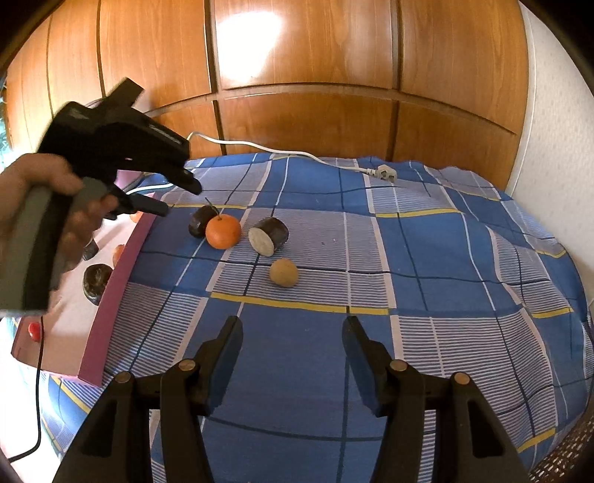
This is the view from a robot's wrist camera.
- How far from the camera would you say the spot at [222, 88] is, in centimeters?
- The camera is 37.8cm from the spot at [222, 88].
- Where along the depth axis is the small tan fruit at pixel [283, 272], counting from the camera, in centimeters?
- 20.1cm from the camera.
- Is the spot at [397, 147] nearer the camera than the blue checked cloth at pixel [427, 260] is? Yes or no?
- No.
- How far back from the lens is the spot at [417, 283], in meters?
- That's 0.205m.
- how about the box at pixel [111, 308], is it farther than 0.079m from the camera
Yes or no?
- Yes.
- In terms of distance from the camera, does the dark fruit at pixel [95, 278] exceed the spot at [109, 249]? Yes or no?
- No.
